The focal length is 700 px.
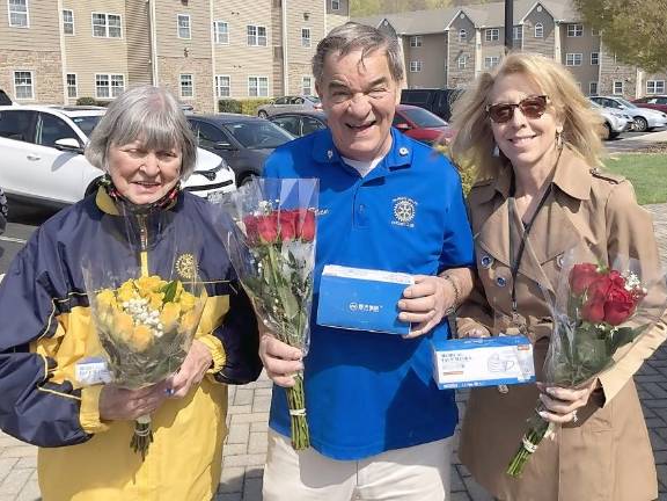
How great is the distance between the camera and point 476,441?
2.49 metres

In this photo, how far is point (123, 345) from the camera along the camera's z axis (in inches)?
69.2

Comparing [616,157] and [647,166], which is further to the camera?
[647,166]

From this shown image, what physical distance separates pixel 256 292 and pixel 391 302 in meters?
0.40

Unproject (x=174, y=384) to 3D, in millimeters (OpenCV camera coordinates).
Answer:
(-459, 386, 2014)

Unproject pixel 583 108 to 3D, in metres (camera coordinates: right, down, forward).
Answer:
(0.87, -0.49, 2.45)

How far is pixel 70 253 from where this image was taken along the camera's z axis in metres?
2.06

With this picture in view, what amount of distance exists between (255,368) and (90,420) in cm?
58

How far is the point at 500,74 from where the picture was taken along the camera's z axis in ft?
7.99

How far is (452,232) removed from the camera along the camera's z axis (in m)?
2.36

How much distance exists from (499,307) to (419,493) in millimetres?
679

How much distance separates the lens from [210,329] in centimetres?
227

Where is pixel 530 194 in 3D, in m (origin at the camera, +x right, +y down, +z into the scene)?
(0.67, -0.19, 2.41)

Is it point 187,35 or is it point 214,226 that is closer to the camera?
point 214,226

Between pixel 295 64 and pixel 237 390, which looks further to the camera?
pixel 295 64

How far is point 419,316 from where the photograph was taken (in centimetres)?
206

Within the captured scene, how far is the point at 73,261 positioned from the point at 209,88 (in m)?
44.2

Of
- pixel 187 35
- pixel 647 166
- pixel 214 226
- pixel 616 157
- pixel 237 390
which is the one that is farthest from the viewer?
pixel 187 35

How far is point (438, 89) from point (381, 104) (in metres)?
25.8

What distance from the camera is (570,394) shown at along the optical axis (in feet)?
6.54

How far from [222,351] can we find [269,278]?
40 cm

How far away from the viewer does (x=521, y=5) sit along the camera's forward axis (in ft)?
217

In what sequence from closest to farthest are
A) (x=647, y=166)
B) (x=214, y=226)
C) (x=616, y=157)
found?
1. (x=214, y=226)
2. (x=616, y=157)
3. (x=647, y=166)
